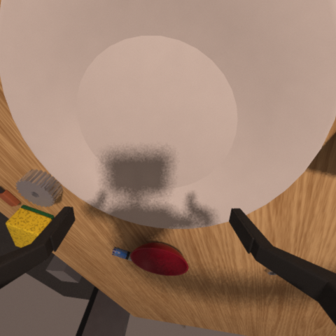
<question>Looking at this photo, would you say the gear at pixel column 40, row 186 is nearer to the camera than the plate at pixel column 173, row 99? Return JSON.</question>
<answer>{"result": false}</answer>
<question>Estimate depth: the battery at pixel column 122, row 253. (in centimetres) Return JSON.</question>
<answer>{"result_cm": 33.4}</answer>
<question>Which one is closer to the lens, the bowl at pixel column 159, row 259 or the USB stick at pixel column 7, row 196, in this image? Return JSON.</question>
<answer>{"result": "USB stick"}</answer>
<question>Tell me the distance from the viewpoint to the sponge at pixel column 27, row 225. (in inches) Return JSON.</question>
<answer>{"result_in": 10.7}</answer>
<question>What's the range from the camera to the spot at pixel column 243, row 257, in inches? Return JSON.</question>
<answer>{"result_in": 11.7}</answer>
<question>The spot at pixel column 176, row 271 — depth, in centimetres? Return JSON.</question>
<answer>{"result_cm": 32.6}</answer>
